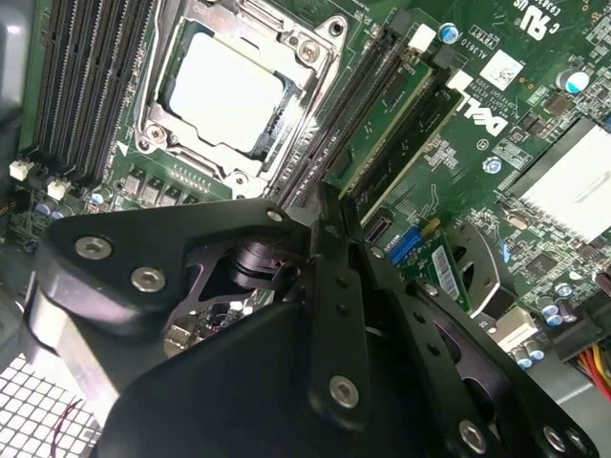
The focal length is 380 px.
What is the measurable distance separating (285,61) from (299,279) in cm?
9.9

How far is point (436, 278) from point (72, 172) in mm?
190

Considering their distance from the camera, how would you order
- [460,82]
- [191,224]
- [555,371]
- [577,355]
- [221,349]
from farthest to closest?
[555,371], [577,355], [460,82], [191,224], [221,349]

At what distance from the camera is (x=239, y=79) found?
0.162 m

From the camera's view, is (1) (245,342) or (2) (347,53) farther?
(2) (347,53)

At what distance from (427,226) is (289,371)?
141 mm

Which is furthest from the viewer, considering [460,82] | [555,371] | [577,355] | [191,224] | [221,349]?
[555,371]

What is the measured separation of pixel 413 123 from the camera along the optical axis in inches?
6.36

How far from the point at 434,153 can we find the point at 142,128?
0.141m

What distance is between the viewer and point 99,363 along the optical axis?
6.3 centimetres

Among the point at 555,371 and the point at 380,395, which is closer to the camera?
the point at 380,395

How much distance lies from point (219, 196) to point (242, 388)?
151mm

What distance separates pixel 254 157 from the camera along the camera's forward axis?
183 mm

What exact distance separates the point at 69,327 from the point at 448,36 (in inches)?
6.01

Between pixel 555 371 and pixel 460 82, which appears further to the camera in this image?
pixel 555 371

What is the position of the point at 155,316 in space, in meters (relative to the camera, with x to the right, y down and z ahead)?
(-0.027, 0.016, 0.067)

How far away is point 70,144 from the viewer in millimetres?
197

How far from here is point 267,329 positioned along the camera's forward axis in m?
0.078

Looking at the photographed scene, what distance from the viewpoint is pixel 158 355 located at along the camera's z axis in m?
0.069

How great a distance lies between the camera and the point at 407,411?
0.072m

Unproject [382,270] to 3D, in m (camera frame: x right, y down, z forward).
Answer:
(0.024, 0.014, 0.118)

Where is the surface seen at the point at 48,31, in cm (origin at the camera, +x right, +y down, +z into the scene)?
(-11.4, -8.7, 16.6)

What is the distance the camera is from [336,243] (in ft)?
0.396
